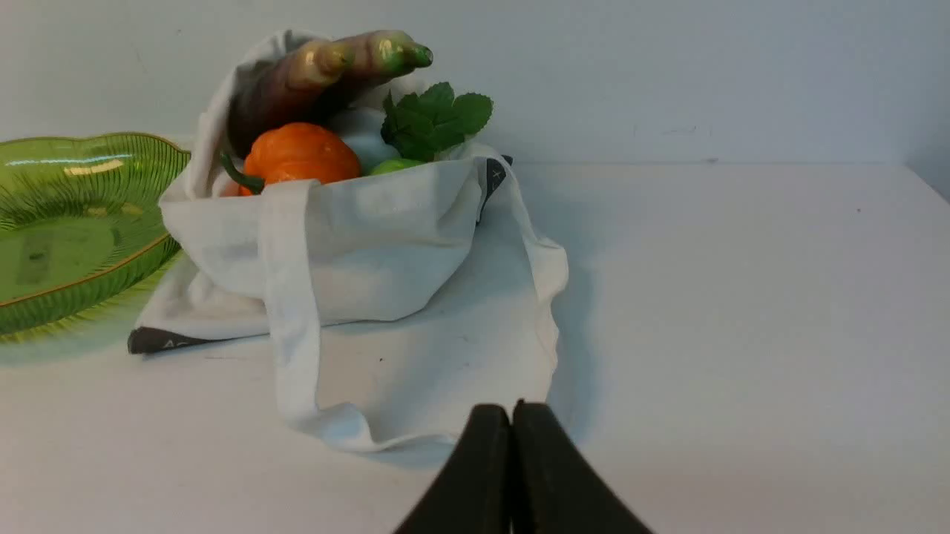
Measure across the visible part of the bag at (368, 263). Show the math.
Actual span ≈ 23.1 cm
Edges: (181, 175), (555, 352)
Apparent span = sqrt((555 - 181)^2 + (352 - 175)^2) = 414 px
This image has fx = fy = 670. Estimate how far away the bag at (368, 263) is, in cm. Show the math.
Depth = focal length * actual span / apparent span = 670 * 23.1 / 414 = 37.4 cm
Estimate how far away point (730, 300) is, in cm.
39.8
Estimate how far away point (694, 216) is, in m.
0.483
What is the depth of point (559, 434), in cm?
10.0
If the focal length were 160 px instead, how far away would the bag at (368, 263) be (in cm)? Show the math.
Depth = focal length * actual span / apparent span = 160 * 23.1 / 414 = 8.9 cm
